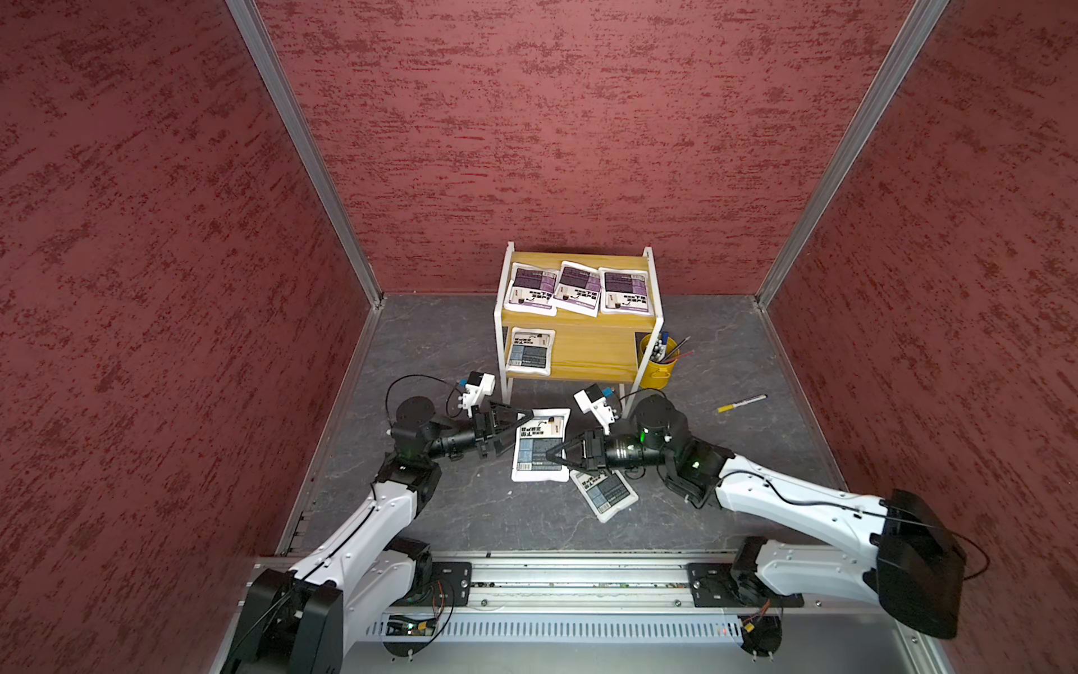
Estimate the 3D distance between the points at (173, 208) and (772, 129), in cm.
111.2
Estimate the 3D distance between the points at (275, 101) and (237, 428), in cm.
64.3
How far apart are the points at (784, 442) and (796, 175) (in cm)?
63.6
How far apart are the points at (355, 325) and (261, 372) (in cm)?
39.0
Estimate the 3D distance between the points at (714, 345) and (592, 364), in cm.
44.2
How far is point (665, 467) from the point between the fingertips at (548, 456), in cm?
19.4
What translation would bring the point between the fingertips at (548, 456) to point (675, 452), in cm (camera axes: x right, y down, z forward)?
18.3, -3.6, -10.1
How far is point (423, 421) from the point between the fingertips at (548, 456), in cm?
21.4
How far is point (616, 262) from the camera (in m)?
0.83
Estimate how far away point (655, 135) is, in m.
0.89
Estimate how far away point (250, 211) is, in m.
0.76
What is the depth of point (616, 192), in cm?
99.7
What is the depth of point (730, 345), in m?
1.13
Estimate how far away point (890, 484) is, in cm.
80.7
